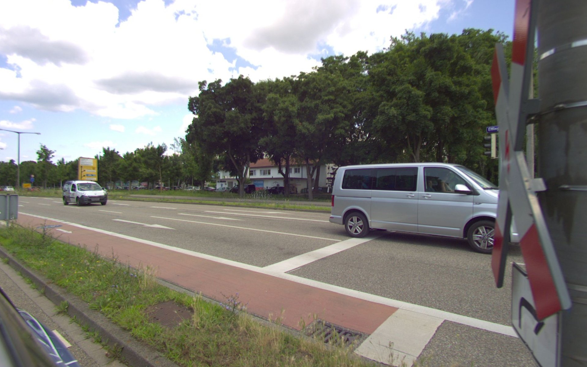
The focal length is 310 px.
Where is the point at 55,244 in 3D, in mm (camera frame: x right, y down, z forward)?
(-5317, 1313, 6767)

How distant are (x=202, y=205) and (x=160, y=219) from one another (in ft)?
27.8

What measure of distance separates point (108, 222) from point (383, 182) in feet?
34.7

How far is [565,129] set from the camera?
18.3m

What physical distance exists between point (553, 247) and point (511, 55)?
292 inches

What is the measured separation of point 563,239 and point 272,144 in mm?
23628

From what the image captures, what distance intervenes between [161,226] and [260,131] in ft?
77.9

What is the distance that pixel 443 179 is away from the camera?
827 cm

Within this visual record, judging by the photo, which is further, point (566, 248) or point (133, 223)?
point (133, 223)

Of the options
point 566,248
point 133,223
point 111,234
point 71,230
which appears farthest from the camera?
point 133,223

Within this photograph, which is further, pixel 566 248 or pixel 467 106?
pixel 467 106

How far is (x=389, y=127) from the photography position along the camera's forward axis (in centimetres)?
2229

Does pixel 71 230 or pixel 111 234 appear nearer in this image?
pixel 111 234

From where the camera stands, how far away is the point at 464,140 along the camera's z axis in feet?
75.4

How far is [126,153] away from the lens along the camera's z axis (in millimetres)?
55638

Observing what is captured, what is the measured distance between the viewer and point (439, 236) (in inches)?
271

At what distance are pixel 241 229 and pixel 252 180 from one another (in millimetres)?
56265

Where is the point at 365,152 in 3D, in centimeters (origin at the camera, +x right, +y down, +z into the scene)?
(610, -251, 2597)

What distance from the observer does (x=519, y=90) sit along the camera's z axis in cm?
128

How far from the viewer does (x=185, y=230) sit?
965 cm

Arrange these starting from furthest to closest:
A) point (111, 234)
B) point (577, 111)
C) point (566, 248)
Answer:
point (577, 111), point (111, 234), point (566, 248)

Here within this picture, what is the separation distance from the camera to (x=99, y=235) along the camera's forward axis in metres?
8.86

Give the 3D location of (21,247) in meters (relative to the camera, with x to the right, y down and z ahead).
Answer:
(-5.75, 1.32, 6.41)
